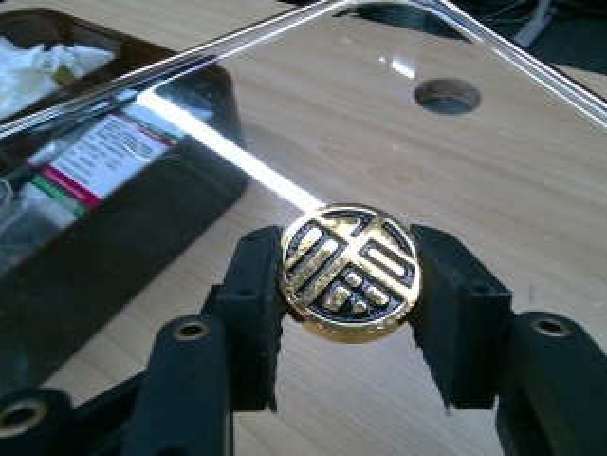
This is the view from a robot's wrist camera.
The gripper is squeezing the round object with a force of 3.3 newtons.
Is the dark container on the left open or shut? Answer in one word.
Open
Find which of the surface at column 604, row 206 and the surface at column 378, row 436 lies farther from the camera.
The surface at column 604, row 206.
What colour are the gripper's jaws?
Black
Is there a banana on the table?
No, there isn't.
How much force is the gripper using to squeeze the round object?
The gripper is squeezing it with a force of 3.3 newtons.
